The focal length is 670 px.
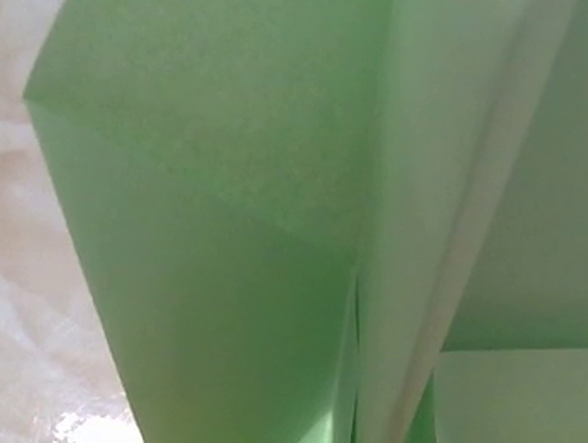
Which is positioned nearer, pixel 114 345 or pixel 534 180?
pixel 534 180

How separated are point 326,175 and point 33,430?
0.236ft

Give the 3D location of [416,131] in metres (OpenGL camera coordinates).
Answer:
(0.016, 0.012, -0.089)

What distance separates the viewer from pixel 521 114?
0.293 feet

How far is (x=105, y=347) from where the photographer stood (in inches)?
4.59

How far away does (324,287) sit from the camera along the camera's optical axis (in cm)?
10.3

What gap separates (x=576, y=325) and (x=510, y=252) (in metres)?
0.015

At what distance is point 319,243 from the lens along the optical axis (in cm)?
10.2

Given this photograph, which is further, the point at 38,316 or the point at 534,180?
the point at 38,316

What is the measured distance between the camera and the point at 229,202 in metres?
0.104

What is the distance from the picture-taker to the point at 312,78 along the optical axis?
97 millimetres

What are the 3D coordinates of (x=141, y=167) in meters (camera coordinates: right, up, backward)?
(-0.023, 0.008, -0.106)

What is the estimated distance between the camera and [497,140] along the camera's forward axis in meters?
0.090

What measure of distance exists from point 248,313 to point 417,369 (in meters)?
0.034

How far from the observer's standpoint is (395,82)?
0.092 meters

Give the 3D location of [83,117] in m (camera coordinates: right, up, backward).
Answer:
(-0.032, 0.016, -0.107)

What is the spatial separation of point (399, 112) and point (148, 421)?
2.71 inches

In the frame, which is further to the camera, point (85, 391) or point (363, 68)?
point (85, 391)

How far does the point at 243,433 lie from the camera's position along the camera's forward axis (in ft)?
0.364
